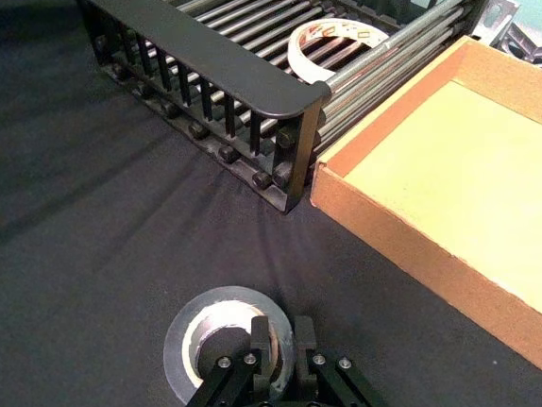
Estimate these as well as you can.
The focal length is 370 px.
Query: Estimate how far from the lens the spot at pixel [461, 367] is.
(1) 2.7 inches (2) 5.3 inches (3) 3.7 inches (4) 7.4 inches
Result: 4
Query: Estimate how far from the lens the spot at pixel [389, 147] is.
(1) 16.7 inches (2) 7.2 inches (3) 11.0 inches (4) 4.7 inches
Result: 3
Query: Estimate how far from the lens the spot at pixel [155, 266] is.
(1) 8.4 inches (2) 17.7 inches
Result: 1
Query: Estimate how far from the lens the spot at pixel [487, 195] is.
(1) 10.0 inches (2) 15.9 inches
Result: 1
Query: Estimate how far from the lens the spot at pixel [357, 85] is.
(1) 4.1 inches (2) 8.7 inches
Result: 2
Query: Estimate how far from the lens the spot at pixel [420, 330] is.
(1) 3.5 inches (2) 7.8 inches (3) 37.7 inches (4) 17.1 inches
Result: 2
